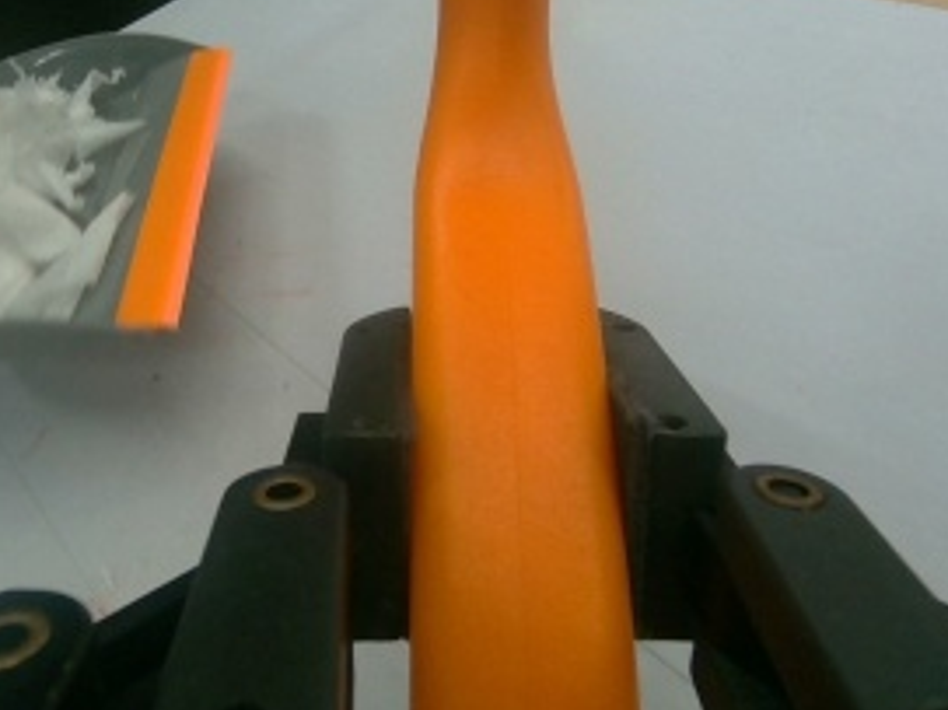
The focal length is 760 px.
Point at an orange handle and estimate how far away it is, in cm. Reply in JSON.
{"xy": [522, 627], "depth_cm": 7.3}
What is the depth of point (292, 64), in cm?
40.7
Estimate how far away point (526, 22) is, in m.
0.114
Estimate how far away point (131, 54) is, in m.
0.302
